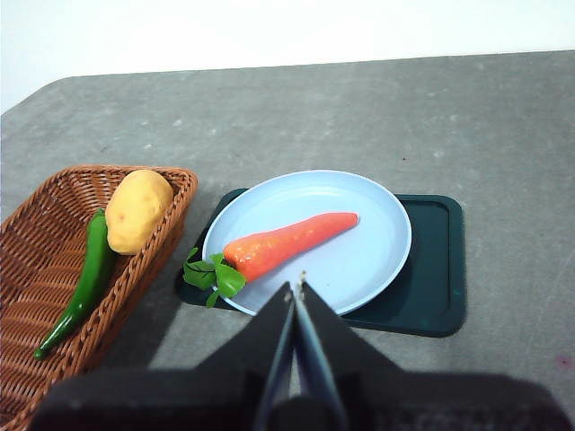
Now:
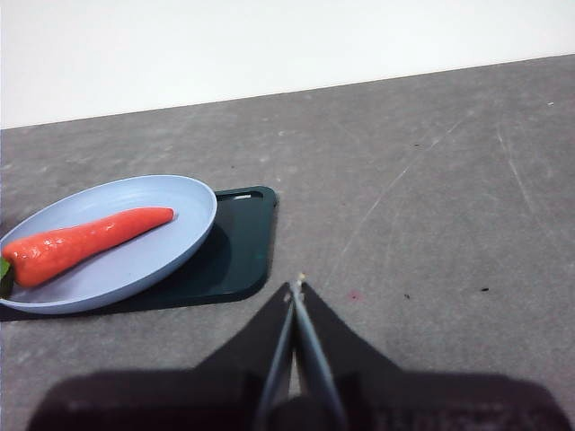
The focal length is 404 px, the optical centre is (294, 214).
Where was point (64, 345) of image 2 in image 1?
hidden
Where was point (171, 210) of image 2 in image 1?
[356, 215]
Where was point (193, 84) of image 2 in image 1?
[350, 41]
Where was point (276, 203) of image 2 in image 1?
[463, 221]
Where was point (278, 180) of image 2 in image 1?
[459, 186]
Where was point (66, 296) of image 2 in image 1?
hidden
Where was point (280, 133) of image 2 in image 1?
[452, 117]
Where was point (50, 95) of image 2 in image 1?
[207, 43]
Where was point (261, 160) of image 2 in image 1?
[435, 154]
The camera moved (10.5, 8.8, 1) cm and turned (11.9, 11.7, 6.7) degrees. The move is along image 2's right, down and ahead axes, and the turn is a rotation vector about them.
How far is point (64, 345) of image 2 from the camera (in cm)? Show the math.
In image 1: hidden, so can't triangulate
Depth ≈ 29.2 cm
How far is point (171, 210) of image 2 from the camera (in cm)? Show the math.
In image 1: (356, 215)
Lens distortion: small
Corrected for the turn = (356, 215) rotated by (-11.9, -11.7, -6.7) degrees = (278, 297)
Disparity in x = 278 - 171 = 107 px
Pixels from centre = 278 - 294 = -16 px
Depth = (focal length × move right - pixels from centre × move ahead) / disparity = (404 × 10.5 - (-16) × 1) / 107 = (4242 - (-16)) / 107 = 4258 / 107 = 39.8 cm
